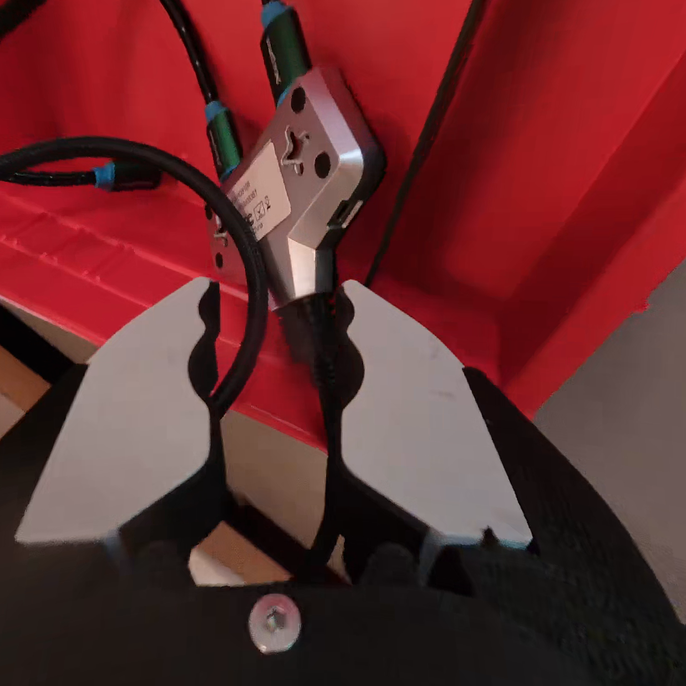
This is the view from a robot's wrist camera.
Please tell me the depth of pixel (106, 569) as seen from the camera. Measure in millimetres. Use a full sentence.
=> Pixel (106, 569) sits 59 mm from the camera.
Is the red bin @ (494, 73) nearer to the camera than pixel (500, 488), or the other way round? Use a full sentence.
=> Looking at pixel (500, 488) and the red bin @ (494, 73), what sits nearer the lens is pixel (500, 488).
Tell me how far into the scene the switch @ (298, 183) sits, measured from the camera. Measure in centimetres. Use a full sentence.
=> The distance between the lens and the switch @ (298, 183) is 13.5 cm.
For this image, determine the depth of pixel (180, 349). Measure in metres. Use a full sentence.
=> In this image, the depth of pixel (180, 349) is roughly 0.093 m.
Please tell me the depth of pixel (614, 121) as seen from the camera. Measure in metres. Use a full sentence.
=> The distance between the lens and pixel (614, 121) is 0.166 m.
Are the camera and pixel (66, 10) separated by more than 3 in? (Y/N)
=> Y
